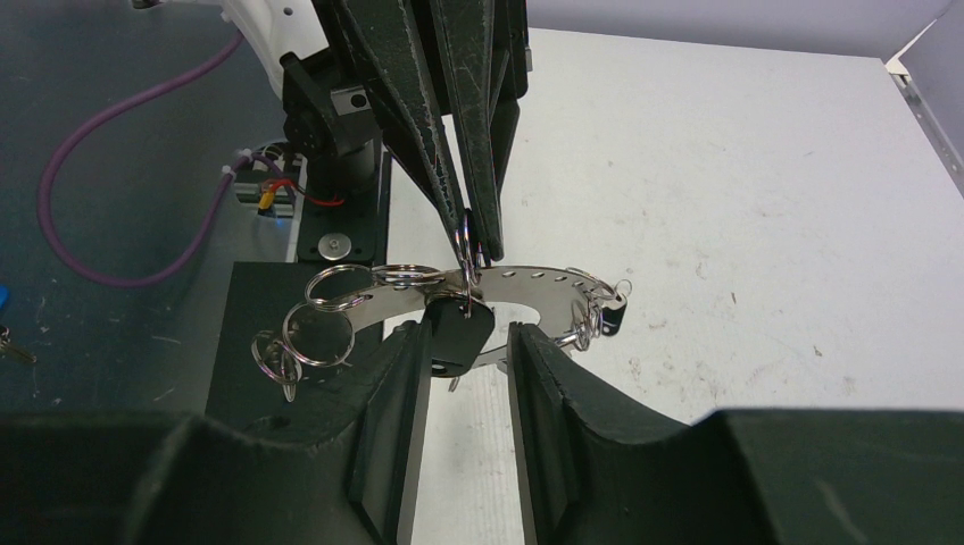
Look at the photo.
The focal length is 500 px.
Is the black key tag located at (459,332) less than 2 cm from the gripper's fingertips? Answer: Yep
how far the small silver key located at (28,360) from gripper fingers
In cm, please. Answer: 42.3 cm
